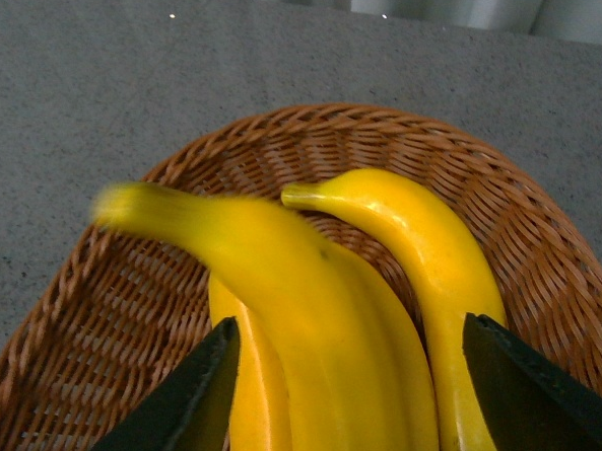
1. Please tell me the depth of the spot at (53, 315) as seen from the camera.
a: 18.7cm
b: 27.0cm
a
2. Please tell me the depth of the spot at (135, 172) as seen from the camera.
a: 50.7cm
b: 31.0cm
b
3. Please tell me the depth of the spot at (223, 236) as seen from the camera.
a: 3.1cm
b: 14.2cm
c: 6.7cm
b
